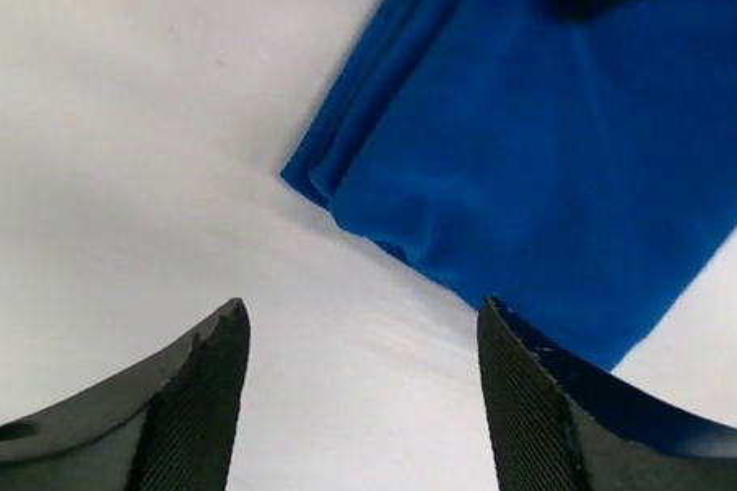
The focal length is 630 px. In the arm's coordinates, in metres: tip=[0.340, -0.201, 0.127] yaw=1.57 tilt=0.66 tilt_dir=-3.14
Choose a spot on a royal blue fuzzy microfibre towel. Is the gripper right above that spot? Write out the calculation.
Royal blue fuzzy microfibre towel: pixel (560, 168)
Spot straight below the gripper: (364, 228)
Error right in the picture: about 0.075 m
Error up in the picture: about 0.020 m
Picture right, in the arm's axes = (cos(yaw), sin(yaw)) = (cos(1.57), sin(1.57)) = (0.001, 1.000)
Picture up, in the arm's axes = (-sin(yaw), cos(yaw)) = (-1.000, 0.001)
Move = error right * picture right + error up * picture up = 0.075 * (0.001, 1.000) + 0.020 * (-1.000, 0.001) = (-0.020, 0.075) m
Goal = tip + move = (0.340, -0.201) + (-0.020, 0.075) = (0.320, -0.126) m
Distance to move = sqrt((-0.020)^2 + 0.075^2) = 0.078 m
Lined up (within 0.02 m)? 0.078 >= 0.02, so no
